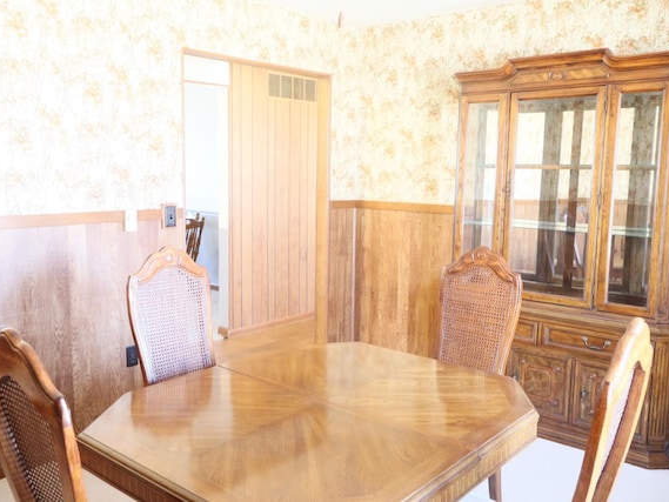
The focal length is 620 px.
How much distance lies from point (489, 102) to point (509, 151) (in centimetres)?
31

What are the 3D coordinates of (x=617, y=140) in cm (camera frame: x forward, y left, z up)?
(315, -142, 55)

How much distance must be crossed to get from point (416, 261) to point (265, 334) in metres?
1.24

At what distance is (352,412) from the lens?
1839 mm

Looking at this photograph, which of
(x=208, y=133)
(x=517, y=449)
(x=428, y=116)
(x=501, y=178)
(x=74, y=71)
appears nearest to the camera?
(x=517, y=449)

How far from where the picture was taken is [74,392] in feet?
10.3

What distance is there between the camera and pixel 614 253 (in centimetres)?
320

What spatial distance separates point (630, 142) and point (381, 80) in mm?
1875

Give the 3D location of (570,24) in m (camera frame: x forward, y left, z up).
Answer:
(3.56, -1.34, 1.29)

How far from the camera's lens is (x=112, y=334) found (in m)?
3.27

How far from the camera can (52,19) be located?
288cm

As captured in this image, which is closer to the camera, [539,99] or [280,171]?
[539,99]

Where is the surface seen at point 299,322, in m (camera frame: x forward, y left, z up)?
(4.75, 0.27, -0.55)

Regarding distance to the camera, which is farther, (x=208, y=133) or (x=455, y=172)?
(x=208, y=133)

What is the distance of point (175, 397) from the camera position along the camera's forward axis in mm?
1940

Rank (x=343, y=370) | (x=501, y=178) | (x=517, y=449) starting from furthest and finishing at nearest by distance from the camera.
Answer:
(x=501, y=178)
(x=343, y=370)
(x=517, y=449)

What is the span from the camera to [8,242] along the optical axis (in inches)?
112

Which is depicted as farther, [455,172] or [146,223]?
[455,172]

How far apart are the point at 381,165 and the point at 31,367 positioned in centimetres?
366

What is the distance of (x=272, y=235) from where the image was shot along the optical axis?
462 centimetres

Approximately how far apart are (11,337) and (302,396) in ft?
3.34

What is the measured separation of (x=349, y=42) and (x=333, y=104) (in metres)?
0.47

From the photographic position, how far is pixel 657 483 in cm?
295
